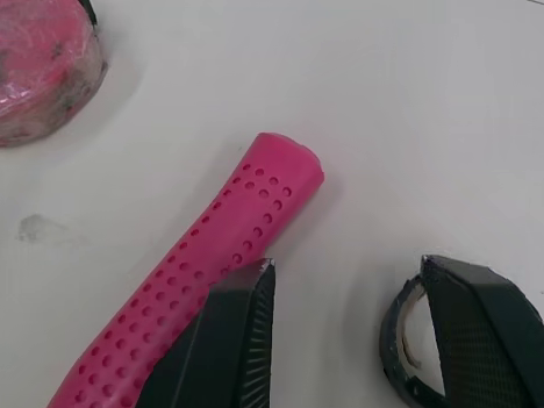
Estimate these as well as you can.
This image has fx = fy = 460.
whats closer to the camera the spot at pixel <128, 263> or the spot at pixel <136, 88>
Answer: spot at pixel <128, 263>
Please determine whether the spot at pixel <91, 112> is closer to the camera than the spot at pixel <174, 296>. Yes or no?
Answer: No.
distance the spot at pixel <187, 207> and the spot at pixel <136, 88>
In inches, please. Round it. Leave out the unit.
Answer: 2
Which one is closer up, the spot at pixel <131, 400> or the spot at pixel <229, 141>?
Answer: spot at pixel <131, 400>
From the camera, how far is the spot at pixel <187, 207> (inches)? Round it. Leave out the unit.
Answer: 5
